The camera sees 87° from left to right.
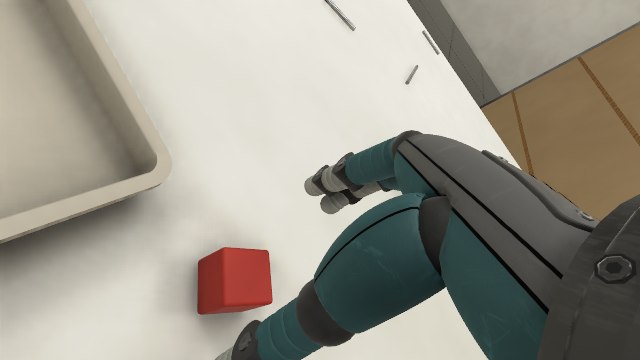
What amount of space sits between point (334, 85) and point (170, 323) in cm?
27.7

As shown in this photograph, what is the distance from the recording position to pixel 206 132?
8.61 inches

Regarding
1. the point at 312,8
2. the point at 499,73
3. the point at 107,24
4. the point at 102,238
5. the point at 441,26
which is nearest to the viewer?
the point at 102,238

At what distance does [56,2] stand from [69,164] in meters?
0.080

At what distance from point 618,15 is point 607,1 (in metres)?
0.283

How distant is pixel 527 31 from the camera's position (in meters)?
5.564

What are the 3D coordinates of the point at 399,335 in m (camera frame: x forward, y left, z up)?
(0.273, -0.064, -0.126)

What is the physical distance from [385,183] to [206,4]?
0.216m

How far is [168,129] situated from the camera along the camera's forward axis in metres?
0.200

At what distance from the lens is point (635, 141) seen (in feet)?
4.958

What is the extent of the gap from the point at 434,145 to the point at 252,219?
0.479ft

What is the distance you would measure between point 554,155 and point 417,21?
1497mm

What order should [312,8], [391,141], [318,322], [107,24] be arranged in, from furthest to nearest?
[312,8], [107,24], [391,141], [318,322]

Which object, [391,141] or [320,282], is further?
[391,141]

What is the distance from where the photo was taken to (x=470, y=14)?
5683 mm

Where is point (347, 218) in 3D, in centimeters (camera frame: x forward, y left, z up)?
(28.6, -2.3, -3.3)

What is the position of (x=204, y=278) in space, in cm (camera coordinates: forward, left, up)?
(17.0, 5.8, -5.0)

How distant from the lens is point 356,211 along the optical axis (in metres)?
0.299

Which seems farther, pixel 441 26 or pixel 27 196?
pixel 441 26

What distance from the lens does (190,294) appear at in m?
0.171

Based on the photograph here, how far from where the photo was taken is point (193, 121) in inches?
8.46

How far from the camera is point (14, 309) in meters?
0.125

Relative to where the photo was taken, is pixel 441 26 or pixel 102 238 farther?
pixel 441 26
